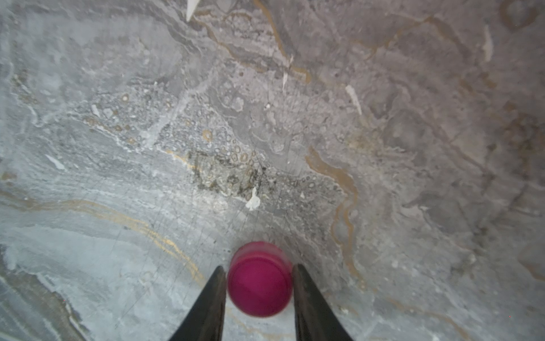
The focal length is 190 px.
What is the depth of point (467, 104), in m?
0.080
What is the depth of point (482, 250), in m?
0.089
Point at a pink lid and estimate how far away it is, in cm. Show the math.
Location: (260, 268)
Edges: (227, 279), (291, 279)
Apparent size = 291 - 227 = 64 px
Actual size ≈ 3.0 cm
Depth = focal length · actual size / apparent size = 190 · 3.0 / 64 = 8.9 cm
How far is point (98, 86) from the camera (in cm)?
9.4
